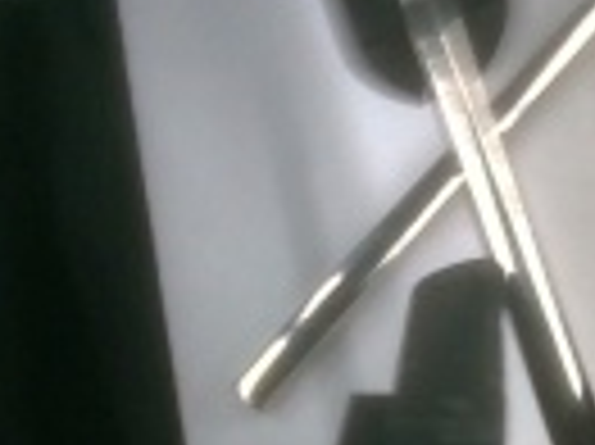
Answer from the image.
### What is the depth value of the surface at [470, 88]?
approximately 11.4 centimetres

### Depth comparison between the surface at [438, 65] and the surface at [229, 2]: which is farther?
the surface at [229, 2]

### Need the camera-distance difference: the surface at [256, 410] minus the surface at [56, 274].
approximately -7.5 centimetres

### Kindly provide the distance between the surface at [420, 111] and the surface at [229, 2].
approximately 4.4 centimetres

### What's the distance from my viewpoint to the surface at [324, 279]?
approximately 17.9 centimetres

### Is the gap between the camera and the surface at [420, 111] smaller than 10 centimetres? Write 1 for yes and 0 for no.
0

